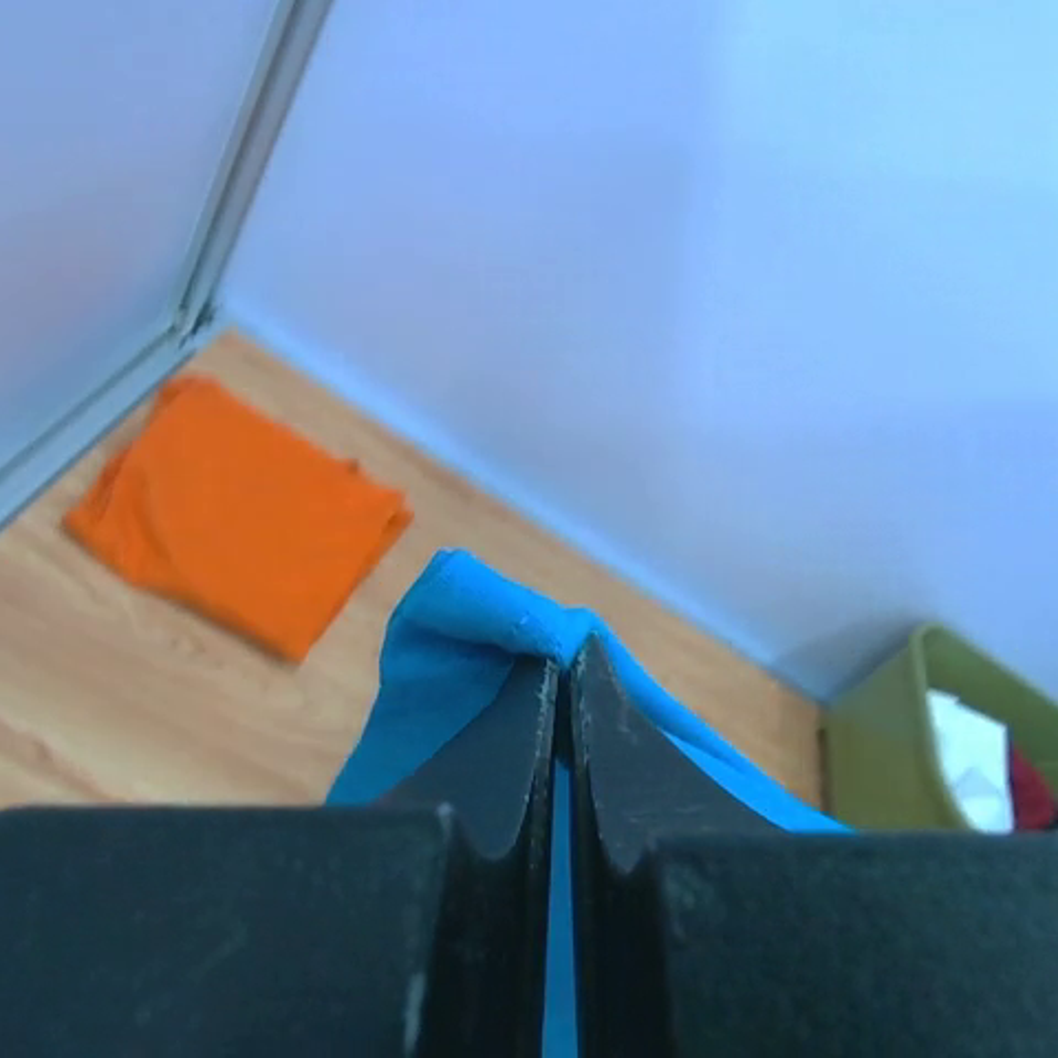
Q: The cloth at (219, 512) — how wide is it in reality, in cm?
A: around 20.0 centimetres
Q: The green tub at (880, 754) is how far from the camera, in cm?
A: around 85.0 centimetres
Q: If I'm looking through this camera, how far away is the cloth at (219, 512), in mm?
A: around 666 millimetres
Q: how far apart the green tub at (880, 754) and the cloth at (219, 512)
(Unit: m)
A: around 0.653 metres
